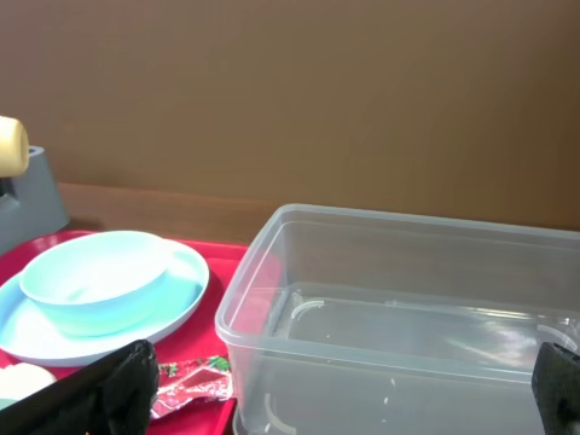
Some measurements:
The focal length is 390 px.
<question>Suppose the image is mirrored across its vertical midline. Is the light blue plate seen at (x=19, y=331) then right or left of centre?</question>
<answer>right</answer>
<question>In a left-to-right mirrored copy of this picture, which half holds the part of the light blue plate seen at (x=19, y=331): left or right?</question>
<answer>right</answer>
